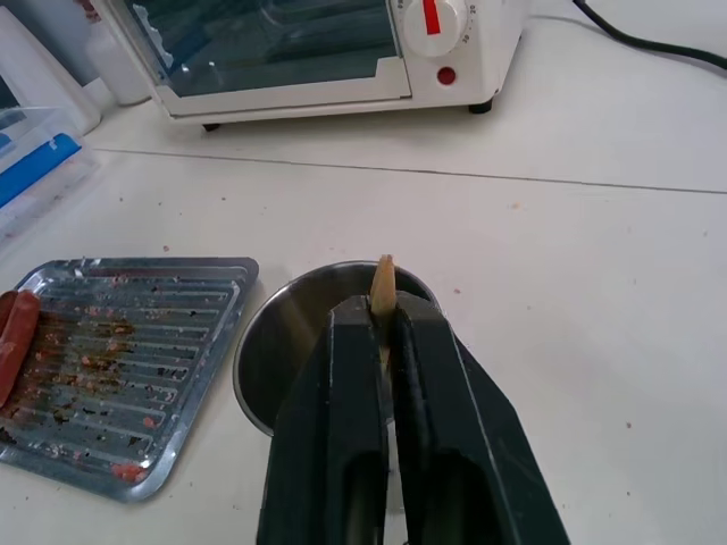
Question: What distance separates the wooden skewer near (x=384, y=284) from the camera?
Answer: The wooden skewer near (x=384, y=284) sits about 85 mm away.

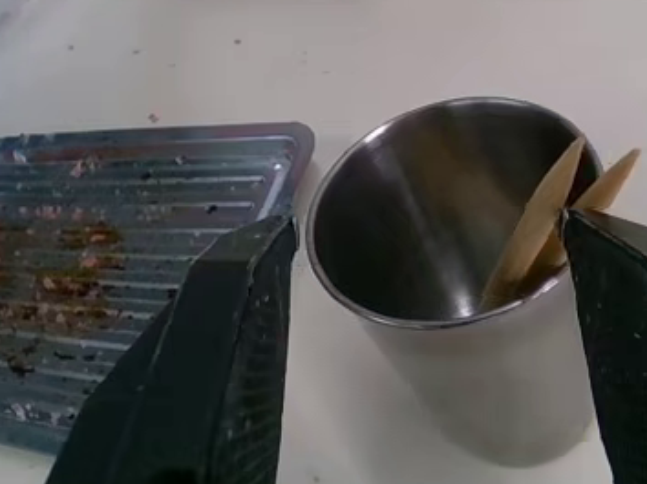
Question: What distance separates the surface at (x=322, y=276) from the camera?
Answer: The surface at (x=322, y=276) sits about 152 mm away.

